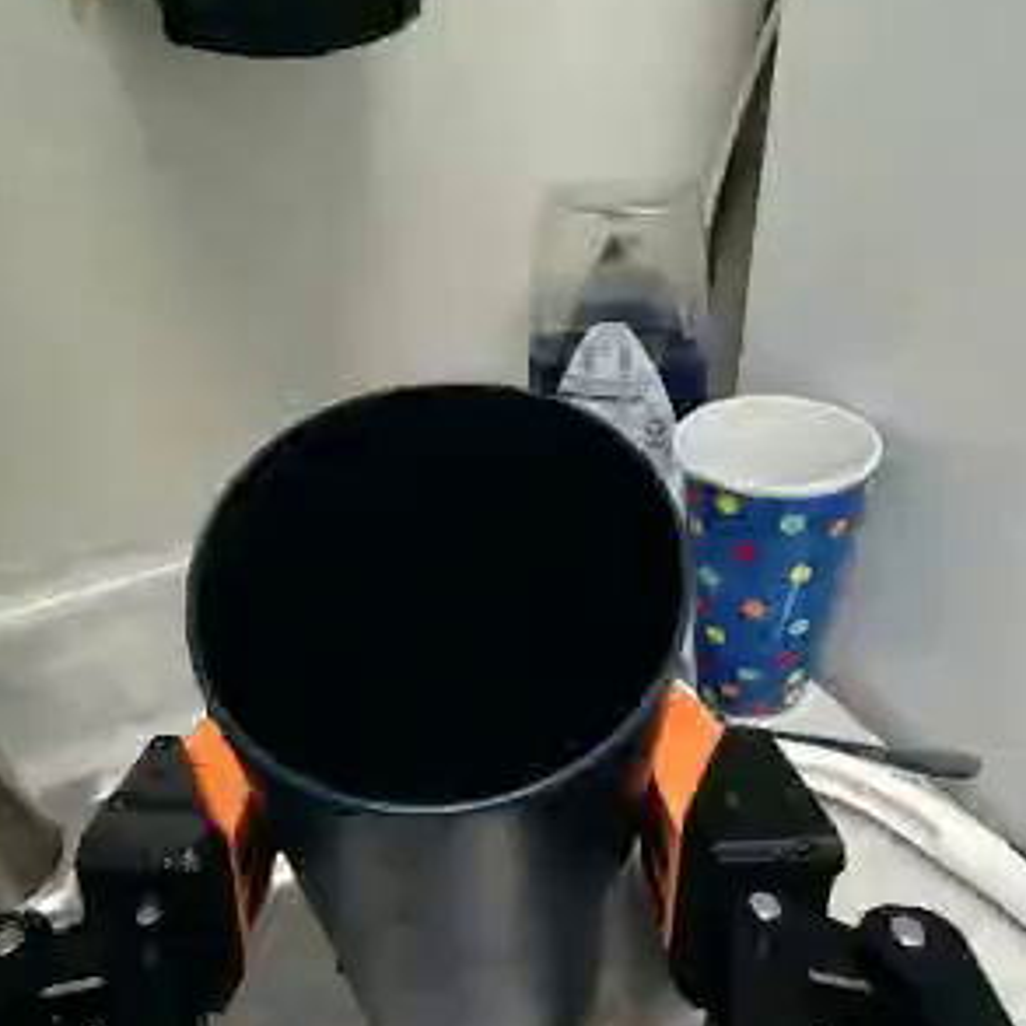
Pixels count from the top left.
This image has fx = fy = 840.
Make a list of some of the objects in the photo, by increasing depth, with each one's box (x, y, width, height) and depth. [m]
blue paper cup: [676, 396, 206, 322]; 0.335 m
dish soap bottle: [529, 189, 182, 291]; 0.379 m

